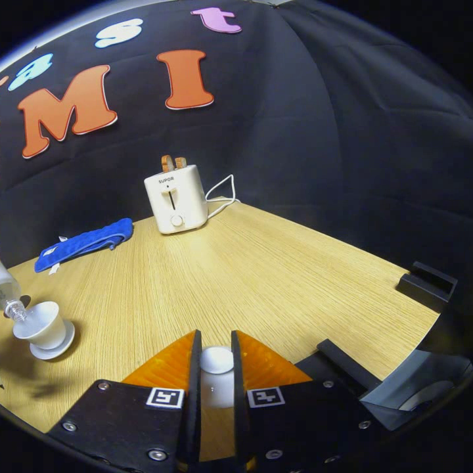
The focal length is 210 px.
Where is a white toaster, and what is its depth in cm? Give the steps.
Pixel: (175, 199)
Opposite edges: (151, 208), (203, 193)
Span in pixels = sqrt((203 - 151)**2 + (208 - 193)**2) = 54 px
Physical span ~ 14.6 cm
Distance from the camera = focal length * physical span / span in pixels = 210 * 14.6 / 54 = 56.8 cm
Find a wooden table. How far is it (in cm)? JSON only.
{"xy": [264, 276], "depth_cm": 27.4}
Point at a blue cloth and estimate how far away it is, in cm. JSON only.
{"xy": [85, 242], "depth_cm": 58.1}
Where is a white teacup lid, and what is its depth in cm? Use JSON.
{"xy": [216, 360], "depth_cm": 10.7}
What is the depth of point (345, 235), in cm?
70.1
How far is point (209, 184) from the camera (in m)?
0.833
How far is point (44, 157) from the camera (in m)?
0.520
